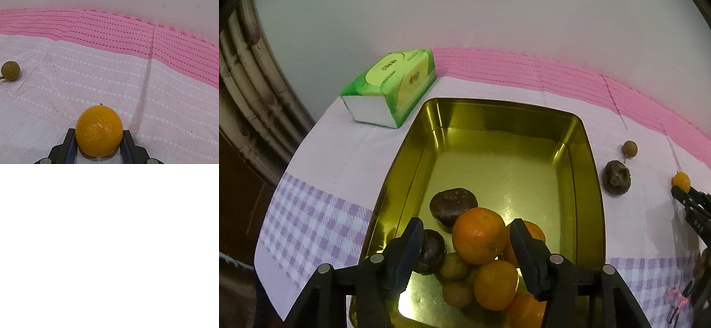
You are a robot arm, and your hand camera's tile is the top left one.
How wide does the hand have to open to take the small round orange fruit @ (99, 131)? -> 35 millimetres
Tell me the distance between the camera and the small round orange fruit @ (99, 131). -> 100 millimetres
